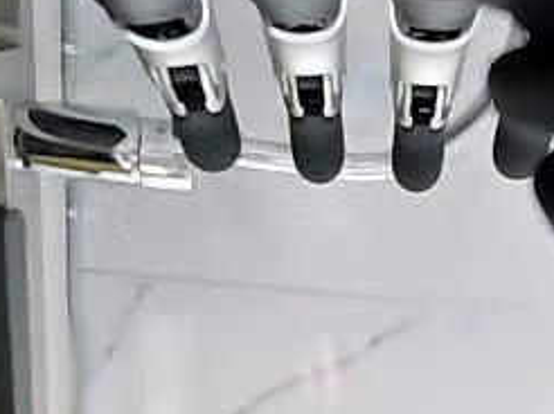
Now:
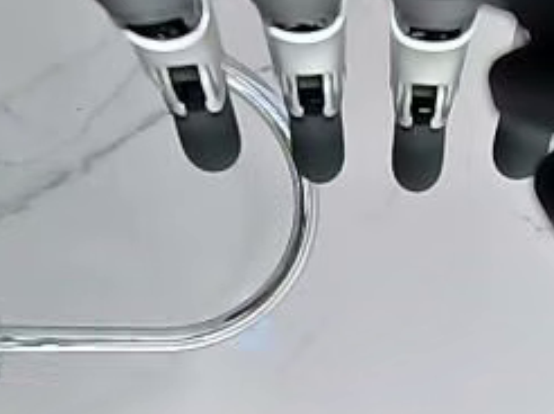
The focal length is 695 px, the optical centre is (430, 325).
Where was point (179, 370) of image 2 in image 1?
[351, 195]
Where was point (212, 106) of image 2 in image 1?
on the gripper
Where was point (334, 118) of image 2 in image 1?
on the gripper
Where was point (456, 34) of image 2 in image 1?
on the gripper
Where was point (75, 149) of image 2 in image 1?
out of view
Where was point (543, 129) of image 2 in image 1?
on the gripper
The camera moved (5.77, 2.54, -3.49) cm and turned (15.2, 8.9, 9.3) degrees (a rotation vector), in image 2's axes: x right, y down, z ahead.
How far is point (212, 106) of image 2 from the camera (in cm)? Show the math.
Match in image 1: it moves with the camera, so can't triangulate
Depth by eye: about 14.6 cm
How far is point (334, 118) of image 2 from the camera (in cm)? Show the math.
Match in image 1: it moves with the camera, so can't triangulate
Depth by eye: about 16.5 cm
